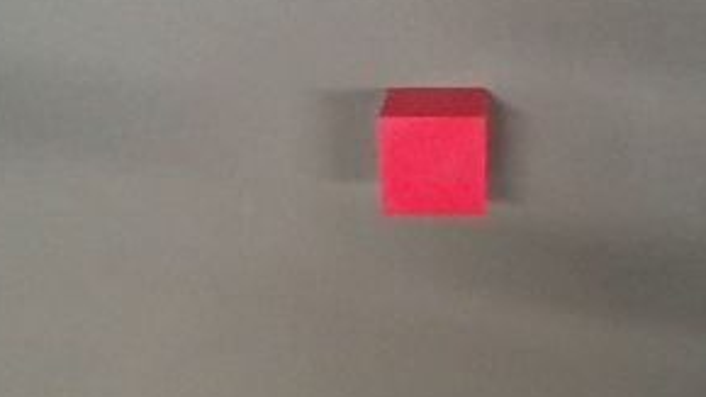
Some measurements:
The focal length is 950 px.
Looking at the picture, what's the actual width of the red cube?
[A] 2.0 inches [B] 1.3 inches
Answer: B
Work out how far the red cube is from the camera's viewpoint.
[A] 12.0 inches [B] 6.3 inches
Answer: A
